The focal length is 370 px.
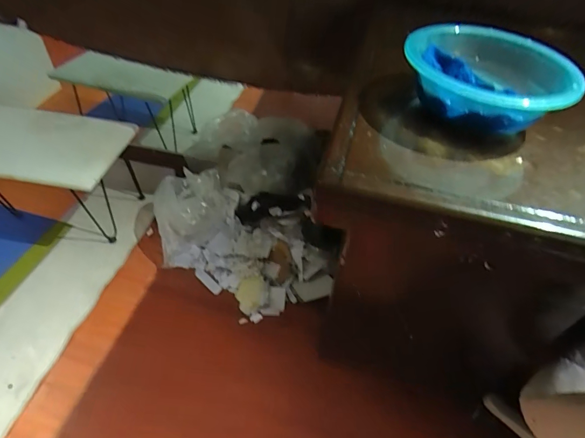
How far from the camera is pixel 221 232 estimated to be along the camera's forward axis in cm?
124.4

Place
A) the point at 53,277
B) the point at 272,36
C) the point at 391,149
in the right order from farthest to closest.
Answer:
the point at 53,277 → the point at 272,36 → the point at 391,149

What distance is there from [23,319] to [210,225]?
0.592 meters

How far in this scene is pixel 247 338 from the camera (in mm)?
1050

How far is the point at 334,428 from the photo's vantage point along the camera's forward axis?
0.914 m

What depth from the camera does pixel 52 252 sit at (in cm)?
123.6

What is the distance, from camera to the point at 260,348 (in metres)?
1.029

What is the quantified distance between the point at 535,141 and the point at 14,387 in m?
1.213

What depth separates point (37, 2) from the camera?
109.8 centimetres

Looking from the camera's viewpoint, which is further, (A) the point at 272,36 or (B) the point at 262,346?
(B) the point at 262,346

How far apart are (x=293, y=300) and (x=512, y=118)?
2.773ft

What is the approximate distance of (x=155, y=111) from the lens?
171.5 cm

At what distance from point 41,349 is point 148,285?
30.9 cm

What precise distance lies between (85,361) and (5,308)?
1.090 ft

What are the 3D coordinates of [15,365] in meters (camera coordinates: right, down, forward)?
(-0.723, 0.381, 0.980)

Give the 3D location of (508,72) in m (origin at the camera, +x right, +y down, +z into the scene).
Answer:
(0.301, -0.203, 0.501)

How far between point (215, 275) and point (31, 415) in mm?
547

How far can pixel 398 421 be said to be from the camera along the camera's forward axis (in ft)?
2.969

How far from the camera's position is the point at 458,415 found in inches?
35.00

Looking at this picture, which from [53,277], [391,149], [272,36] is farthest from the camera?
[53,277]

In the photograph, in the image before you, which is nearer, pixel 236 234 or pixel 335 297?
pixel 335 297

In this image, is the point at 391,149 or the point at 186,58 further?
the point at 186,58

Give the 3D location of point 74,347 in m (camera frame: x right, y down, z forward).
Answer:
(-0.595, 0.351, 1.022)
